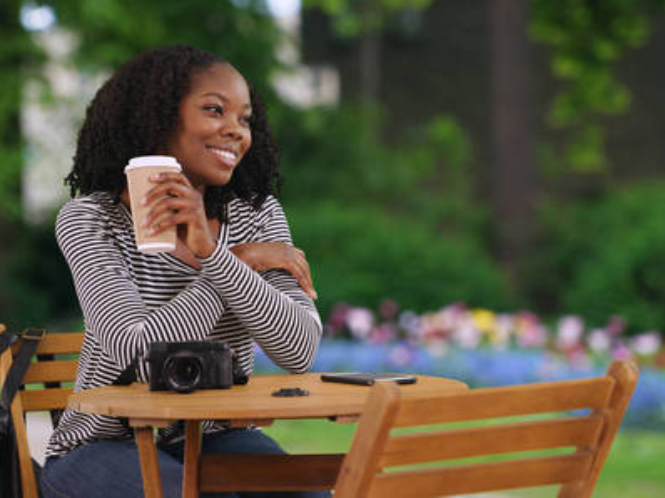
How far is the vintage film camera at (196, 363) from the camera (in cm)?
287.5
